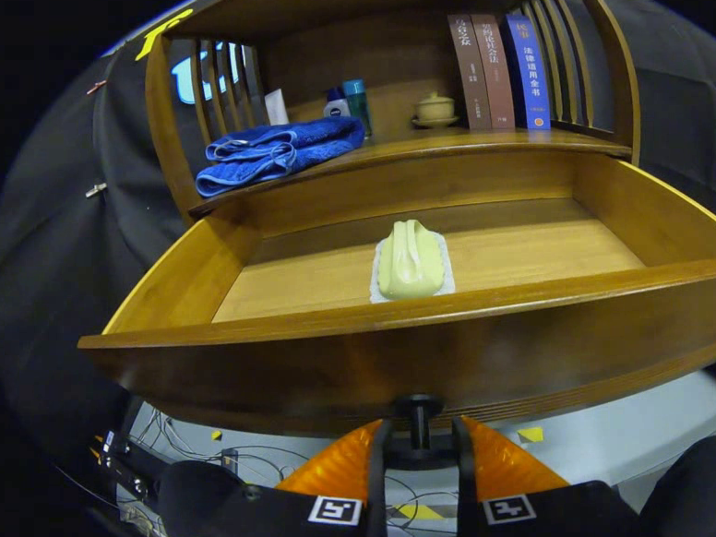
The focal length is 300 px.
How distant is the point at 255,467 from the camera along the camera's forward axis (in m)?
0.806

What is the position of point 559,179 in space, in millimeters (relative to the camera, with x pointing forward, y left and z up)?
(339, -270, 155)

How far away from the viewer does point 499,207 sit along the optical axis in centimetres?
36.9

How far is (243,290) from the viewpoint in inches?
14.33

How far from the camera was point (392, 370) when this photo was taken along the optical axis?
11.3 centimetres

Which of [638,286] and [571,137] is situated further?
[571,137]

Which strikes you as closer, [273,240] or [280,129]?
[280,129]

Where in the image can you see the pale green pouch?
[410, 259]

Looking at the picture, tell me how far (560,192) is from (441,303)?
384 millimetres

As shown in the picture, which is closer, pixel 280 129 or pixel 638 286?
pixel 638 286

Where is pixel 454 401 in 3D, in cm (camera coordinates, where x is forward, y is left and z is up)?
(12.1, -4.2, -7.0)

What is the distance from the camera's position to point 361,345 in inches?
4.19

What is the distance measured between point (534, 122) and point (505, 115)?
4.7 cm

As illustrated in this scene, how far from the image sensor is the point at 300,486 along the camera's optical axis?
7.1 cm

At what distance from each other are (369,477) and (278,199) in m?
0.420

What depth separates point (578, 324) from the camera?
0.089 meters

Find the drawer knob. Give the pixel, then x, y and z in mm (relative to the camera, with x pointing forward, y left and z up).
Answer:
[418,411], at (115, -24, -71)

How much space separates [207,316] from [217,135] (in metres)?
0.311

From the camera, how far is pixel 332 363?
114 millimetres
